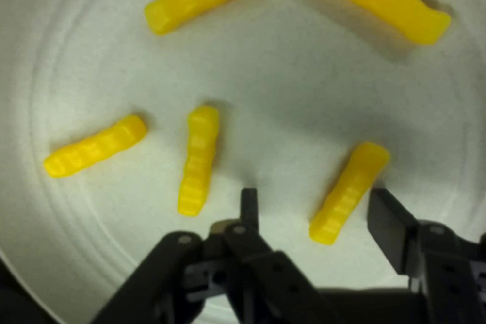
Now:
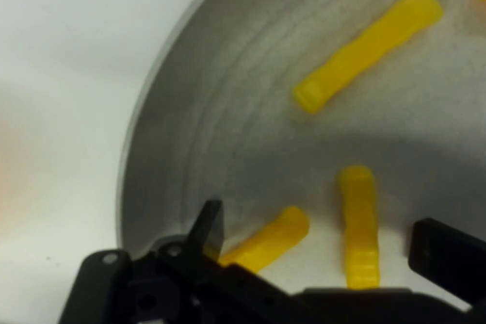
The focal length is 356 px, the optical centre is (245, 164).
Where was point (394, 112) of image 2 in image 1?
[233, 54]
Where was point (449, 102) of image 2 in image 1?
[277, 58]
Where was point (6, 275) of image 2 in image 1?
out of view
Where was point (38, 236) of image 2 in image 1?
out of view
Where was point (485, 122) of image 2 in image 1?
[300, 84]
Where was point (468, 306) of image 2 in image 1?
on the gripper
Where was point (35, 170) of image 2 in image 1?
out of view
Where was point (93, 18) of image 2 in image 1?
out of view
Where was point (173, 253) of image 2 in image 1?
on the gripper
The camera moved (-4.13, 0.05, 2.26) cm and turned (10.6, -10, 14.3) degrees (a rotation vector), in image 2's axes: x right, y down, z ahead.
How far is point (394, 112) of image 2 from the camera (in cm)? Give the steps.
Same point in image 1: (233, 54)
Lens distortion: small
Corrected for the turn = (233, 54) rotated by (-10.6, 10, -14.3) degrees = (276, 121)
Disparity in x = 276 - 394 = -118 px
Pixels from centre = 276 - 245 = 31 px
Depth = (focal length · move right - pixels from centre · move ahead) / disparity = (356 · (-4.13) - 31 · 2.26) / (-118) = (-1470.28 - 70.06) / (-118) = -1540.34 / (-118) = 13.1 cm
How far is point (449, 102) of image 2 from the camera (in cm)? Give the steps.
Same point in image 1: (277, 58)
Lens distortion: small
Corrected for the turn = (277, 58) rotated by (-10.6, 10, -14.3) degrees = (319, 112)
Disparity in x = 319 - 449 = -130 px
Pixels from centre = 319 - 245 = 74 px
Depth = (focal length · move right - pixels from centre · move ahead) / disparity = (356 · (-4.13) - 74 · 2.26) / (-130) = (-1470.28 - 167.24) / (-130) = -1637.52 / (-130) = 12.6 cm
